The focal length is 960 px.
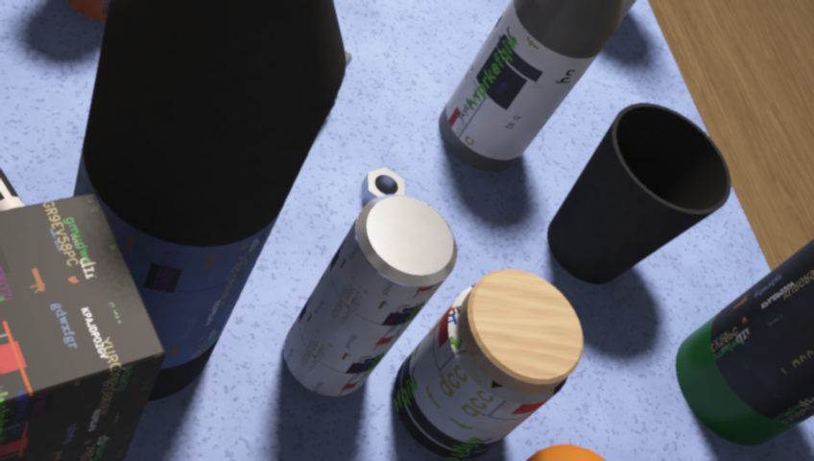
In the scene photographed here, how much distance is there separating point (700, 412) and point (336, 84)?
0.404 m

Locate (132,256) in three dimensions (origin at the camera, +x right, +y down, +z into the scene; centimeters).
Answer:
(-11.3, 1.1, 39.6)

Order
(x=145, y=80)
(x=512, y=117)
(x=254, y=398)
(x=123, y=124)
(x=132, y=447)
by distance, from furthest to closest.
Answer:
1. (x=512, y=117)
2. (x=254, y=398)
3. (x=132, y=447)
4. (x=123, y=124)
5. (x=145, y=80)

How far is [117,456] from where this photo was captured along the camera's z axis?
38.5cm

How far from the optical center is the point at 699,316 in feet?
2.290

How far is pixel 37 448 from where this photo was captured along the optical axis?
1.096 ft

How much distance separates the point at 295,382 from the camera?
1.789ft

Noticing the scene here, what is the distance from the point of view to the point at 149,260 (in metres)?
0.395

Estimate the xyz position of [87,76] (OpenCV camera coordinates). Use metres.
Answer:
(-0.203, -0.098, 0.610)

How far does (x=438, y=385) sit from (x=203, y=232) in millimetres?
183

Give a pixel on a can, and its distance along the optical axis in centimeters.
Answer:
(370, 293), 46.0 centimeters

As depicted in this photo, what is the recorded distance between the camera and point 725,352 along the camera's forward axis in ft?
2.018

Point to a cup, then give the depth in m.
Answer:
(626, 211), 0.602 m

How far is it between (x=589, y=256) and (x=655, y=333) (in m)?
0.078

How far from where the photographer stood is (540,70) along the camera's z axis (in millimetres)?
615

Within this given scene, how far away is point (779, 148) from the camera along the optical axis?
234.8 centimetres

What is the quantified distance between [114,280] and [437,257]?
17.6 centimetres

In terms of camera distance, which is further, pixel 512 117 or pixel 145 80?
pixel 512 117
